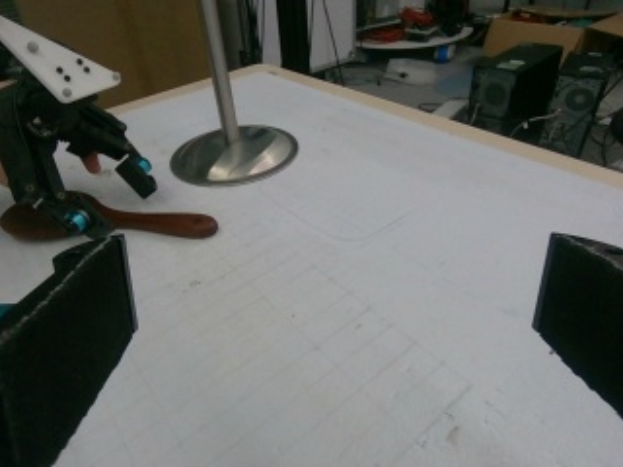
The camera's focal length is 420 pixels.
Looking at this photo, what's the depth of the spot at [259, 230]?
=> 0.366 m or so.
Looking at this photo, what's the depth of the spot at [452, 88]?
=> 2.576 m or so.
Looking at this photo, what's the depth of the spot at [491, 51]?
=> 2.704 m or so.
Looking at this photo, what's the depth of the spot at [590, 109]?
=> 1.525 m or so.
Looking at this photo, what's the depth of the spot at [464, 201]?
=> 0.383 m or so.
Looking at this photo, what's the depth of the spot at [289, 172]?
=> 0.446 m or so.
